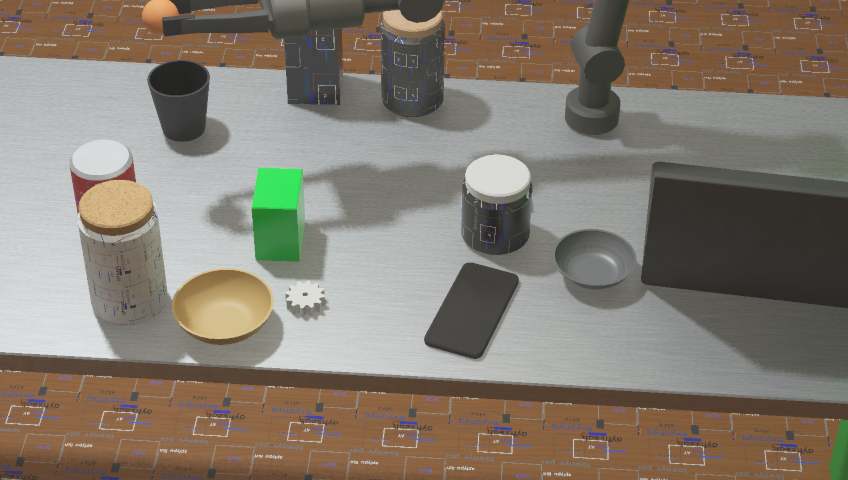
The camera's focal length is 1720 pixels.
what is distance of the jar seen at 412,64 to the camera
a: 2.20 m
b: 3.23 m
a
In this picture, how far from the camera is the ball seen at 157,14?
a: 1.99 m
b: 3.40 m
a
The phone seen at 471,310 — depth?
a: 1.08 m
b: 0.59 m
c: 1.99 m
c
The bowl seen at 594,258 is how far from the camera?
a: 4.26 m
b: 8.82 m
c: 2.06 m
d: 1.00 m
c
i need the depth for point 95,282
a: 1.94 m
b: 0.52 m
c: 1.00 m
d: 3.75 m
a
